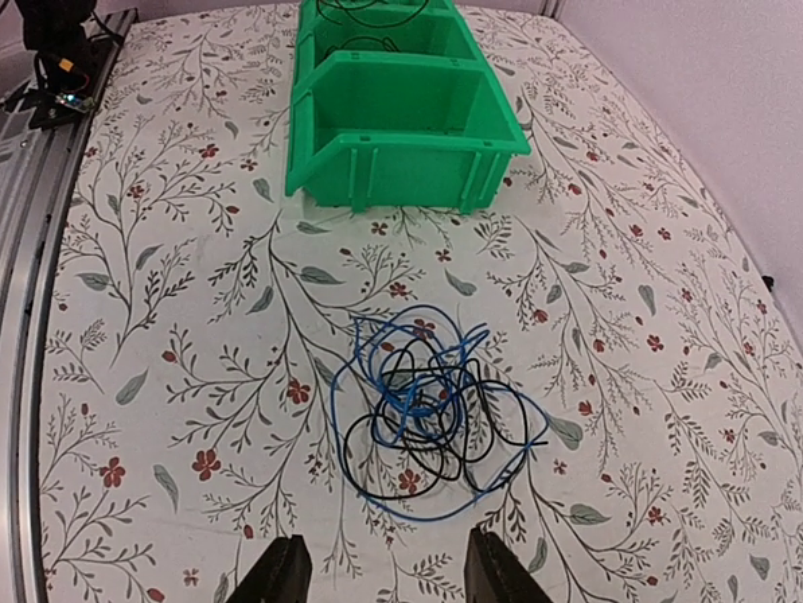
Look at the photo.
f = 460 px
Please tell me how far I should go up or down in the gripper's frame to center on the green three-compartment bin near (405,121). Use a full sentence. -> In the tool frame, the up-or-down offset from the tool line to the green three-compartment bin is 3.3 inches up.
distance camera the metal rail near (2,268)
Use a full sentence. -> The estimated depth of the metal rail near (2,268) from the camera is 11.7 inches.
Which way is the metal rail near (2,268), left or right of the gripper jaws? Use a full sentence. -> Aligning the TCP with the metal rail near (2,268) requires a shift to the left.
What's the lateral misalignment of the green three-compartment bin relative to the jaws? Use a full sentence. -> The left/right gap between the gripper fingers and the green three-compartment bin measures 1.0 inches to the right.
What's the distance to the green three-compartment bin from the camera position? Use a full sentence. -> Relative to the camera, the green three-compartment bin sits at a depth of 16.0 inches.
